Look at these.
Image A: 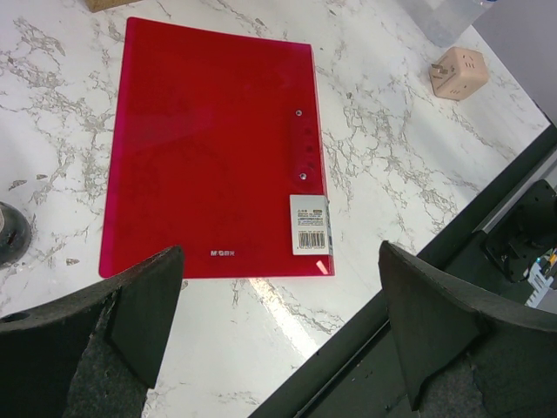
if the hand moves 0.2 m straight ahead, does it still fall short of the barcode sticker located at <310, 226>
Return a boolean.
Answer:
False
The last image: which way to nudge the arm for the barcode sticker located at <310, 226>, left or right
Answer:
It's right for the barcode sticker located at <310, 226>.
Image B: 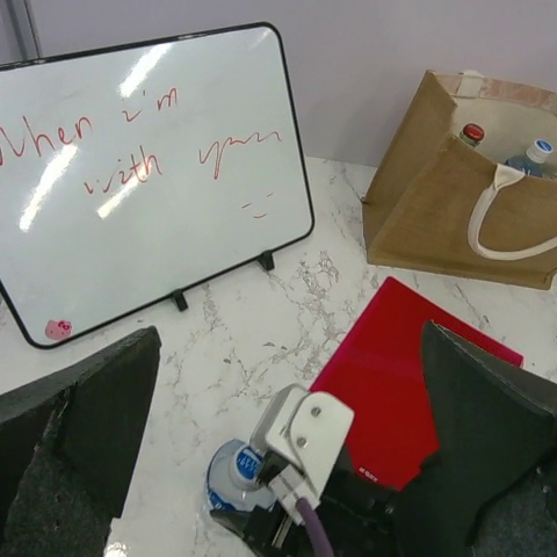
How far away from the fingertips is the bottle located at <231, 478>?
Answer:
Looks like 0.224 m.
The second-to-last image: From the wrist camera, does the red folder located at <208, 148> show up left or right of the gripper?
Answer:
Left, no doubt.
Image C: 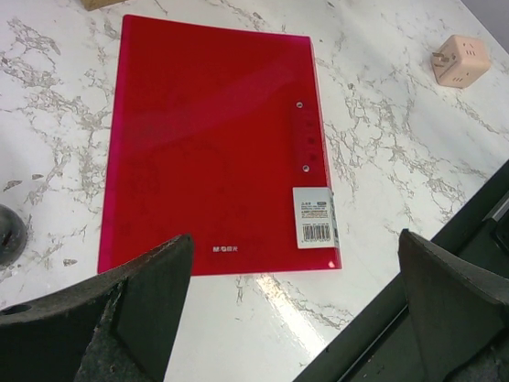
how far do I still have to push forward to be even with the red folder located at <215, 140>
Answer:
0.227 m or so.
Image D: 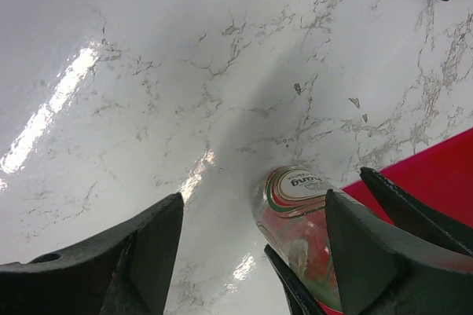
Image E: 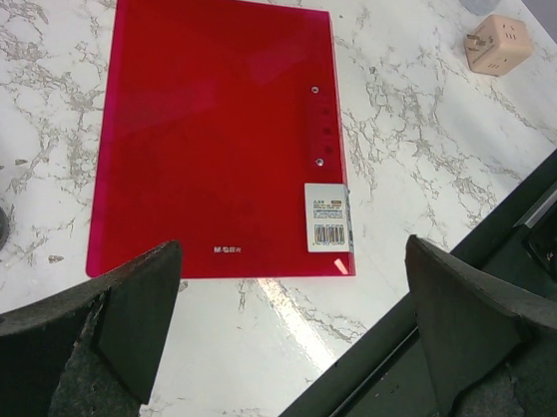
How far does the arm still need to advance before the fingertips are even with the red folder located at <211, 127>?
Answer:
Around 0.224 m to go.
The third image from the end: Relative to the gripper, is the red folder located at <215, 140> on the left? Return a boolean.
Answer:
True
